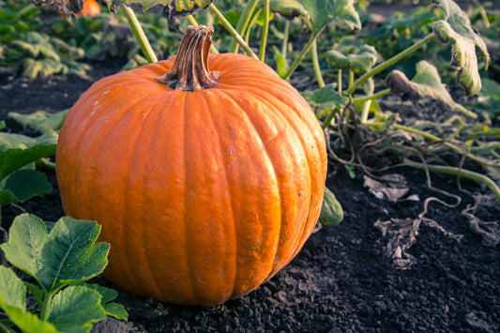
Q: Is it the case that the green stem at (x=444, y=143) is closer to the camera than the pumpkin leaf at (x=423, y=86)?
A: no
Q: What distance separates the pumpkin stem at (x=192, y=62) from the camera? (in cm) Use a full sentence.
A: Relative to the camera, the pumpkin stem at (x=192, y=62) sits at a depth of 83.1 centimeters.
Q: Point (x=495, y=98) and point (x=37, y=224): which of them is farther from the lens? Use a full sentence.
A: Between point (x=495, y=98) and point (x=37, y=224), the object deeper in the scene is point (x=495, y=98).
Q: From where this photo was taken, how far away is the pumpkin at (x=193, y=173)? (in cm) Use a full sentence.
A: The z-distance from the camera to the pumpkin at (x=193, y=173) is 75.1 centimeters.
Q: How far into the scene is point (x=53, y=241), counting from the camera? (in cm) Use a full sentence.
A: Point (x=53, y=241) appears at a camera distance of 71.1 centimeters.
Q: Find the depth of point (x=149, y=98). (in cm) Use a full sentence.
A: The camera sees point (x=149, y=98) at a depth of 79.8 centimeters.
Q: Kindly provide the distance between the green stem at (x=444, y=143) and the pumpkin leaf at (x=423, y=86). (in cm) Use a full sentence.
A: The actual distance between the green stem at (x=444, y=143) and the pumpkin leaf at (x=423, y=86) is close to 24.2 centimeters.
